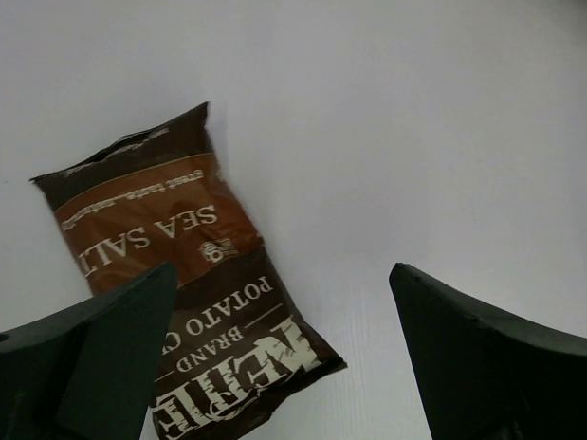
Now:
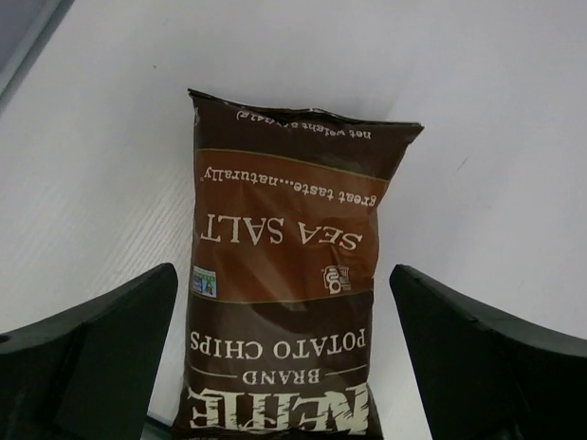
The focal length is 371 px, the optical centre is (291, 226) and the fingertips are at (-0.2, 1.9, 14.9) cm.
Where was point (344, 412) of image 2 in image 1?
[284, 352]
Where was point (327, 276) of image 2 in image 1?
[205, 251]
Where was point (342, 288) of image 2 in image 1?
[225, 254]
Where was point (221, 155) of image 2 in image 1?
[66, 208]
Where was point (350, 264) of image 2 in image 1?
[226, 234]
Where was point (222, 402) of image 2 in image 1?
[177, 401]
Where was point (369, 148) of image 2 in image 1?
[172, 138]
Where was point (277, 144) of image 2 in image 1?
[99, 176]
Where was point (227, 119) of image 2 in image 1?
[60, 182]
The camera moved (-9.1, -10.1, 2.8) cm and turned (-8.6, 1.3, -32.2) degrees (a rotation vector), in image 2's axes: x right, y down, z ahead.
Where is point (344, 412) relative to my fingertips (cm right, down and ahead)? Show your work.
Match in image 1: (284, 352)
Lens distortion: small
Corrected for the turn = (284, 352) rotated by (8.6, -1.3, 32.2) degrees = (227, 271)
Parallax in y = 271 - 412 = -141 px
Pixels from centre = 271 - 226 = 45 px
Depth = (focal length · move down - pixels from centre · move ahead) / parallax = (371 · (-10.1) - 45 · 2.8) / (-141) = (-3747.1 - 126) / (-141) = -3873.1 / (-141) = 27.5 cm
Right of the camera ≈ 4.0 cm
Down from the camera ≈ 14.0 cm
Offset = (right, down, depth) - fingertips = (4.0, 14.0, 27.5) - (-0.2, 1.9, 14.9) = (4.2, 12.1, 12.6) cm
If I closed now, would that point be between the fingertips? no
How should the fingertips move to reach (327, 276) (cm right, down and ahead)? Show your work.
Match in image 1: (205, 251)
Lens distortion: small
Corrected for the turn = (205, 251) rotated by (8.6, -1.3, 32.2) degrees = (211, 145)
Parallax in y = 145 - 276 = -131 px
Pixels from centre = 145 - 226 = -81 px
Depth = (focal length · move down - pixels from centre · move ahead) / parallax = (371 · (-10.1) - (-81) · 2.8) / (-131) = (-3747.1 - (-226.8)) / (-131) = -3520.3 / (-131) = 26.9 cm
Right of the camera = (x - centre x) · depth / focal length = (327 - 291) · 26.9 / 371 = 2.6 cm
Down from the camera = (y - centre y) · depth / focal length = (276 - 226) · 26.9 / 371 = 3.6 cm
Offset = (right, down, depth) - fingertips = (2.6, 3.6, 26.9) - (-0.2, 1.9, 14.9) = (2.8, 1.7, 12.0) cm
If I closed now, would that point be between the fingertips? no
